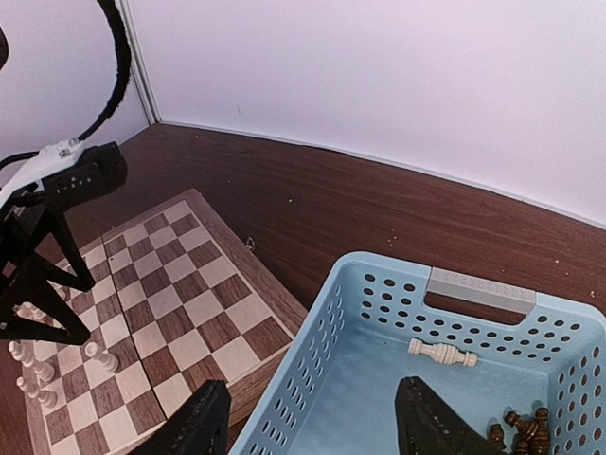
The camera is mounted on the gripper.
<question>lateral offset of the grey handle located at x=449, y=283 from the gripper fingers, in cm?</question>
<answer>Right by 9.2 cm.</answer>
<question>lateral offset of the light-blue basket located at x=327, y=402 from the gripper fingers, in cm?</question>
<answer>Right by 1.3 cm.</answer>
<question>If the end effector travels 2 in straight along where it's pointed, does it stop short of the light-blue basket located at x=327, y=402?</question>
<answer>Yes.</answer>
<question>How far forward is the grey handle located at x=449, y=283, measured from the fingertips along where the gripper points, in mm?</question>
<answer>103 mm.</answer>
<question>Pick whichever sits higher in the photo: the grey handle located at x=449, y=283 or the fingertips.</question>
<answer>The grey handle located at x=449, y=283.</answer>
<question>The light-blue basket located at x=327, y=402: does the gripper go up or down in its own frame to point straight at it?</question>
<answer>Down.</answer>
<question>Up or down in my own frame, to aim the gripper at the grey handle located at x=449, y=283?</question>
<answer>Down.</answer>
